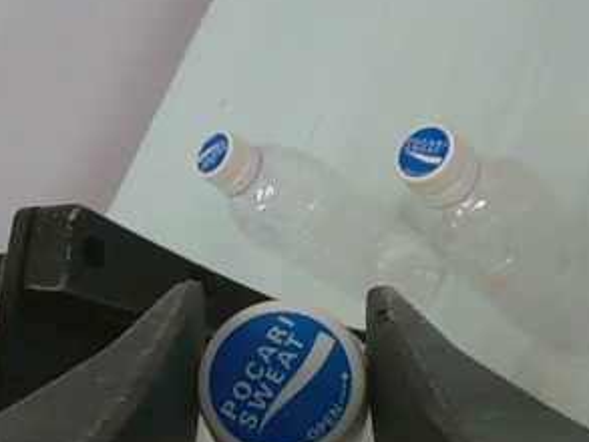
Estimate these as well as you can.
- I want to know how far the surface at (x=393, y=119) is from the surface at (x=177, y=41). Answer in meters. Answer in JSON.
- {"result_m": 0.388}
- Work out which of the surface at (x=47, y=69) and the surface at (x=101, y=300) is closer to the camera. Answer in JSON.
- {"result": "surface at (x=101, y=300)"}
- Am I right that the surface at (x=393, y=119) is closer to the camera than the surface at (x=177, y=41), or not? Answer in JSON.
- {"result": true}
- Along the viewing direction, how far away is the surface at (x=246, y=43) (meters)? Answer in JSON.
- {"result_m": 0.817}
